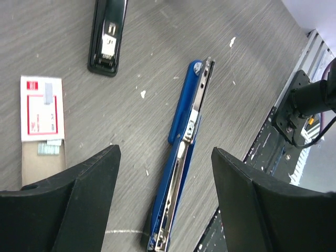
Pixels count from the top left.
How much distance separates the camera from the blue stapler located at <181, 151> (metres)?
0.265 metres.
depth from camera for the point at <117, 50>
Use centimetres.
24.2 centimetres.
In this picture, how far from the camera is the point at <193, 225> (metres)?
0.274 metres.
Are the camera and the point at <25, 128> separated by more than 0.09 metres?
Yes.
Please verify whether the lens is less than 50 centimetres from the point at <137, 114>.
Yes.
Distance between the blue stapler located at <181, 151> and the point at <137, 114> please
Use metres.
0.076 metres.
